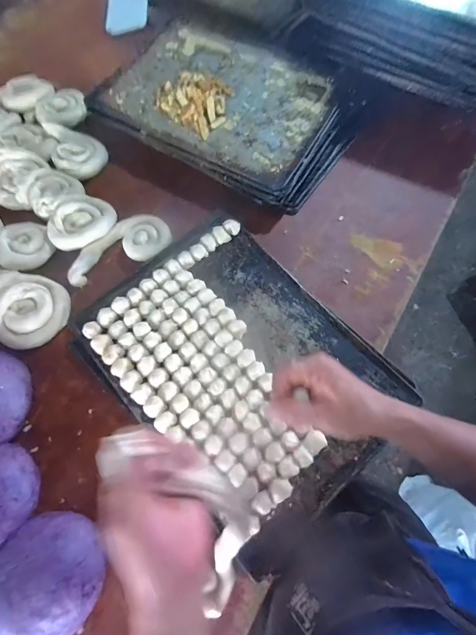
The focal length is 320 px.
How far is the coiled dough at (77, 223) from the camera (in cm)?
59.8
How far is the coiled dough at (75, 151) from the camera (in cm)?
66.9
